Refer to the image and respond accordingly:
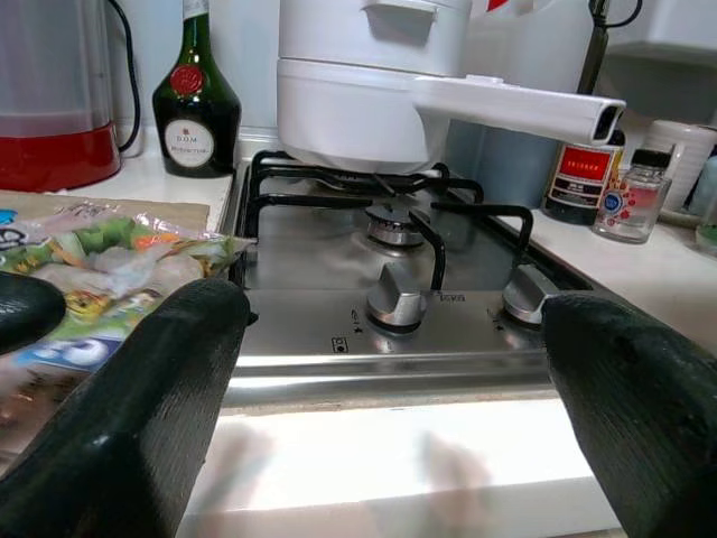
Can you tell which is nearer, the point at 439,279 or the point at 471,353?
the point at 471,353

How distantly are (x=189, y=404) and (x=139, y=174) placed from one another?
53.7cm

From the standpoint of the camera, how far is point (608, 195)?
1.604 ft

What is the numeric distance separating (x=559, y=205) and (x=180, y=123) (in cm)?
45.0

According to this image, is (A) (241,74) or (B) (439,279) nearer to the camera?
(B) (439,279)

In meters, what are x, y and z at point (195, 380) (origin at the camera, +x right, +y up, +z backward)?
(-0.025, -0.018, -0.072)

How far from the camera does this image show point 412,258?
13.60 inches

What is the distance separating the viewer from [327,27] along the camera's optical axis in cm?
39.6

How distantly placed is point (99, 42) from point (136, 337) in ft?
1.708

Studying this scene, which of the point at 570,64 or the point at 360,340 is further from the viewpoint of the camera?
the point at 570,64

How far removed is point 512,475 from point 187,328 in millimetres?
151

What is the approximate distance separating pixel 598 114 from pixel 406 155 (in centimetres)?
17.8

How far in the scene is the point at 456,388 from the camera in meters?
0.216

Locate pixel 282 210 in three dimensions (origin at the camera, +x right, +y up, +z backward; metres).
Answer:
(-0.069, 0.052, -0.426)

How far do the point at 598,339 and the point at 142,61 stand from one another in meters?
0.632

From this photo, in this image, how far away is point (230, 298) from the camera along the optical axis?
8.9cm

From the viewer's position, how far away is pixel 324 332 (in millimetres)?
225

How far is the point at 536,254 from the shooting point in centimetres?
38.1

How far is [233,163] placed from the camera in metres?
0.576

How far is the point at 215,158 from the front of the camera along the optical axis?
1.778ft

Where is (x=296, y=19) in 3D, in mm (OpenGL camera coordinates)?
(-54, 224, -410)

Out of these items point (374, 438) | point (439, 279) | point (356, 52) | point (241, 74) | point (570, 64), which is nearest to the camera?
point (374, 438)

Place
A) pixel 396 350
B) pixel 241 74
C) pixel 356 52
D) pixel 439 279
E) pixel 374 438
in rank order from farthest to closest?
pixel 241 74 > pixel 356 52 > pixel 439 279 > pixel 396 350 > pixel 374 438
